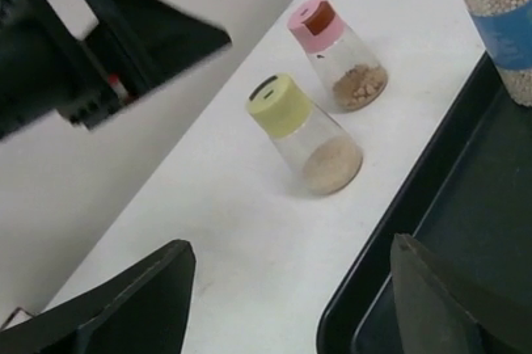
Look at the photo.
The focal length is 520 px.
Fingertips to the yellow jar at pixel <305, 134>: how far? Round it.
29 centimeters
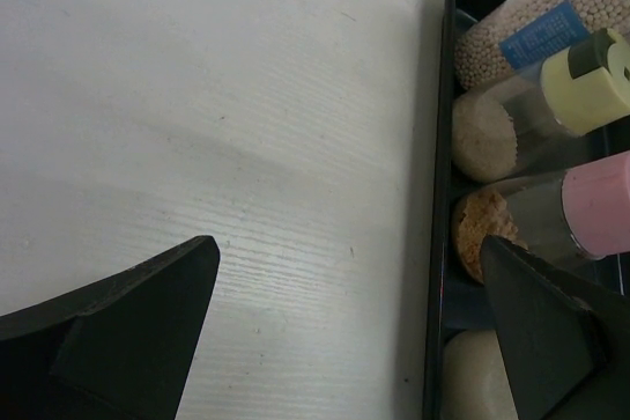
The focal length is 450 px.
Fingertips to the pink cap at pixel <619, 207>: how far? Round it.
13 centimeters
